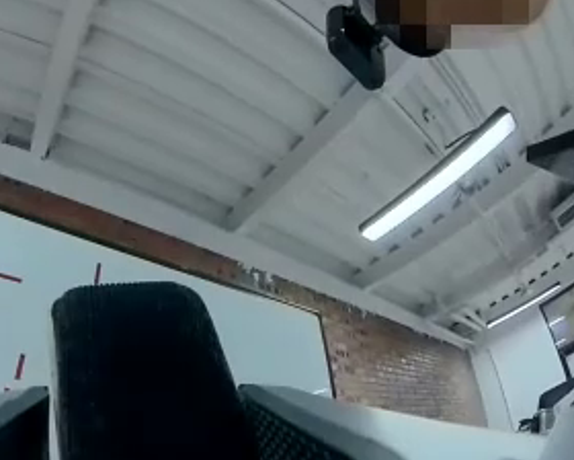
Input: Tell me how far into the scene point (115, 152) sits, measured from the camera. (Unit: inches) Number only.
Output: 70.7
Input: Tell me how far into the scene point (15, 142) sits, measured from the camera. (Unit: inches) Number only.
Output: 57.6
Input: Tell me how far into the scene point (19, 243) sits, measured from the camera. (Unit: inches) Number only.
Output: 19.9
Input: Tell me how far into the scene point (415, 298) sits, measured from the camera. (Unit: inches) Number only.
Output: 170.0
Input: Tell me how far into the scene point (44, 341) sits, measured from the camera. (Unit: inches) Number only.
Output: 17.7
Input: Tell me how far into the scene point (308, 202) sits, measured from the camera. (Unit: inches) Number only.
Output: 101.5
